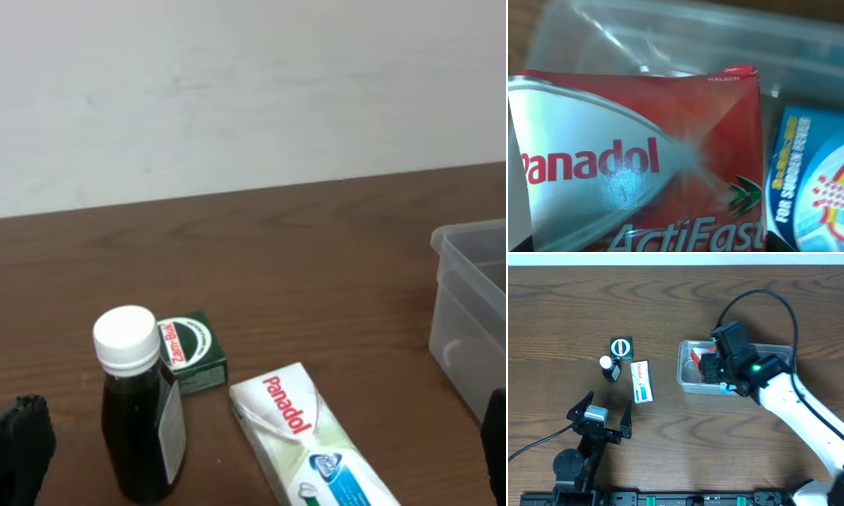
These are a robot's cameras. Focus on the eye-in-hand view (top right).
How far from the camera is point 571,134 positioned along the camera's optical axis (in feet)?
0.243

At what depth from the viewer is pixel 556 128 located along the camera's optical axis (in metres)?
0.073

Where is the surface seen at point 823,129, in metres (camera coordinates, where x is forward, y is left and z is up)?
(0.188, -0.082, -0.002)

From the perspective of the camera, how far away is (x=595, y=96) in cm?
7.6

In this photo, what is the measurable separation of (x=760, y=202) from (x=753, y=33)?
0.101m

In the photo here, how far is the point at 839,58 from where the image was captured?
167mm

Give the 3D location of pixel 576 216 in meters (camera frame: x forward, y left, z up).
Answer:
(0.072, 0.023, -0.020)

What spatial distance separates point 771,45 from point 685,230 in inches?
4.79

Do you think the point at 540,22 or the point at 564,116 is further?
the point at 540,22

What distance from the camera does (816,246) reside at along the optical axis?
184 mm

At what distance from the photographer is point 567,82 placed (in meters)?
0.076

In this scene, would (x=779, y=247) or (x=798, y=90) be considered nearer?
(x=779, y=247)

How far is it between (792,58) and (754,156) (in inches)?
4.43

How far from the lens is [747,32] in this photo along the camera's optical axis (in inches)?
6.25

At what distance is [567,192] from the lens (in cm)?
7.2

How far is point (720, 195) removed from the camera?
0.079 metres

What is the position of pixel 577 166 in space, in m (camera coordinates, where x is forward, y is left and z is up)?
(0.073, 0.022, -0.009)

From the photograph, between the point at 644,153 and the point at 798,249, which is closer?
the point at 644,153

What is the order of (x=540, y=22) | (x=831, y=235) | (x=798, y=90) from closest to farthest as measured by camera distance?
(x=831, y=235) < (x=798, y=90) < (x=540, y=22)

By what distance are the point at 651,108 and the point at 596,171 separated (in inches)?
0.77

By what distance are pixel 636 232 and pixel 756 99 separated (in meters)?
0.044

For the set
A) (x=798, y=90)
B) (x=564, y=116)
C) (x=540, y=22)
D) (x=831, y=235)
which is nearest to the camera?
(x=564, y=116)

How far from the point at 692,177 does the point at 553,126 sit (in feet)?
0.113
